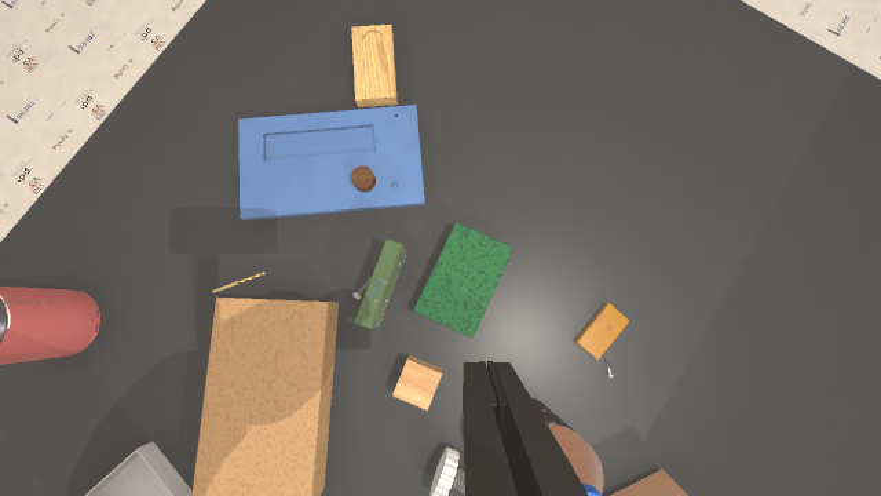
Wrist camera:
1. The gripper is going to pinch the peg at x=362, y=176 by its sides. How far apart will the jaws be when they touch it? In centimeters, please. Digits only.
2.6
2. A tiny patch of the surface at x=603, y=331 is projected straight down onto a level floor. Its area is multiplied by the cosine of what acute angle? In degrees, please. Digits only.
0
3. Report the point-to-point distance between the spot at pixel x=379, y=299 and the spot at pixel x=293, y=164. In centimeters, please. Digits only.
20.5
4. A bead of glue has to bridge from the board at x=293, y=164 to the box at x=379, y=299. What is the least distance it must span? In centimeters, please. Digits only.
4.9
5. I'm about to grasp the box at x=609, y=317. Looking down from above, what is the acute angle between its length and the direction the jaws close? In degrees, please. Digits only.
48
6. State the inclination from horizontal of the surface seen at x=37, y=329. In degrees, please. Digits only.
90
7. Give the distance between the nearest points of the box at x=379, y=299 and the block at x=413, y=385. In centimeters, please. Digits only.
4.8
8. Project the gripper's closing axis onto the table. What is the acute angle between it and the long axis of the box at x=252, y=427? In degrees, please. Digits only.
88
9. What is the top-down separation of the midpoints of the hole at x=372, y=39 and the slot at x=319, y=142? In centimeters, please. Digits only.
14.5
